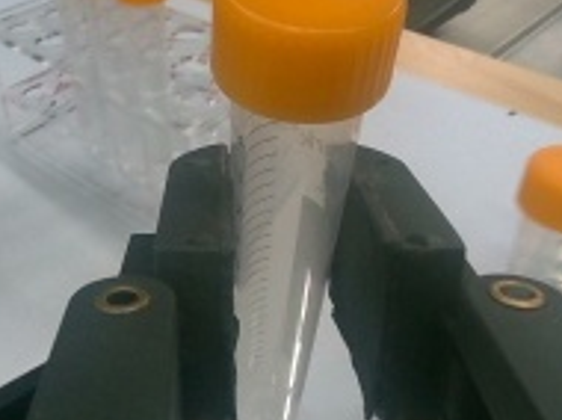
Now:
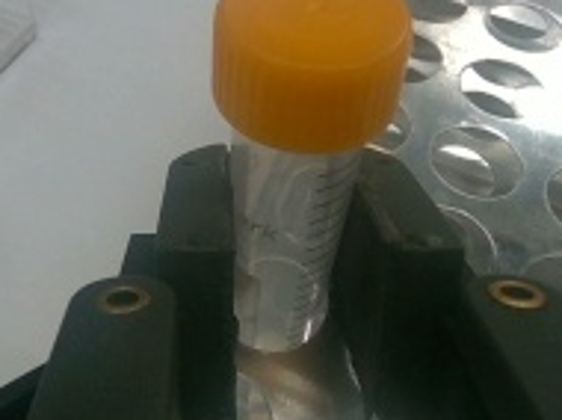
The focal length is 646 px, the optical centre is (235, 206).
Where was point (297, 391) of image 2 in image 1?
hidden
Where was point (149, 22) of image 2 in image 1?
hidden
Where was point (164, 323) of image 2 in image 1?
on the gripper
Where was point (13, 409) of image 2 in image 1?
on the gripper
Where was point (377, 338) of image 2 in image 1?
on the gripper
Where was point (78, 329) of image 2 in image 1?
on the gripper
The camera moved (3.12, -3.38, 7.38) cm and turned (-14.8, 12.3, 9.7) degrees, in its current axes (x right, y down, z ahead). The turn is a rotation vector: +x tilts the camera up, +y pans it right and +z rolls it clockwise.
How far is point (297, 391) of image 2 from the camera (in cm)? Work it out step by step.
In image 1: hidden, so can't triangulate
Estimated depth: about 9.9 cm
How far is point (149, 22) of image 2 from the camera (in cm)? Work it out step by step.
In image 1: hidden, so can't triangulate
Estimated depth: about 26.2 cm
